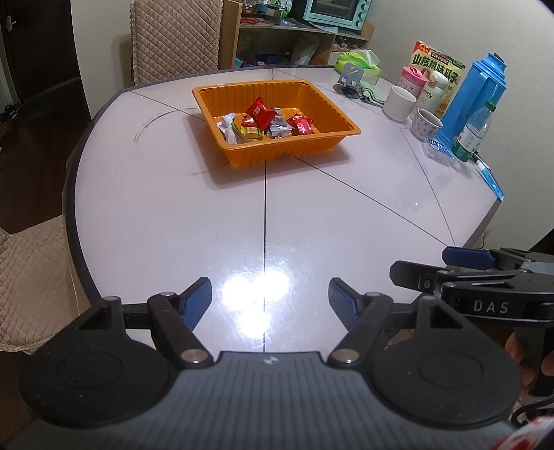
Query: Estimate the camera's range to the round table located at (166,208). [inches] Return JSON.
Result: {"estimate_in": 14.3}
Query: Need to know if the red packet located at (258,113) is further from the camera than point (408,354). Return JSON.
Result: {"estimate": true}
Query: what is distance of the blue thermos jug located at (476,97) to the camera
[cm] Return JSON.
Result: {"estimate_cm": 47.4}
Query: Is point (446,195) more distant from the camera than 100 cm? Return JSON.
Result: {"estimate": false}
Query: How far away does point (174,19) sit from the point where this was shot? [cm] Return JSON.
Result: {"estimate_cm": 85.6}
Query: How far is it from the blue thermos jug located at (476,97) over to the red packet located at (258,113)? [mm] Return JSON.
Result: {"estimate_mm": 596}
